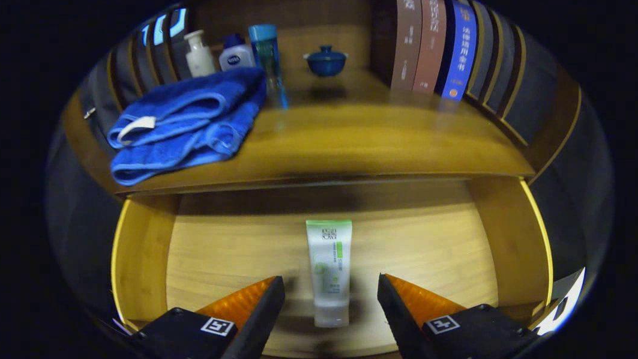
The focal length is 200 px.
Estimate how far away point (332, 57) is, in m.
0.218
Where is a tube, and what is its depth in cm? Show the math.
Location: (329, 233)
Edges: (311, 273), (349, 273)
Size in pixels = 349 - 311 = 38 px
Physical size: about 4.2 cm
Distance = focal length * physical size / size in pixels = 200 * 4.2 / 38 = 22.1 cm
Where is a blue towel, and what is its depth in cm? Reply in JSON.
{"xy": [185, 102], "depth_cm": 12.1}
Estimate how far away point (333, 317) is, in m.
0.182
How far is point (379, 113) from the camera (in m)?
0.188
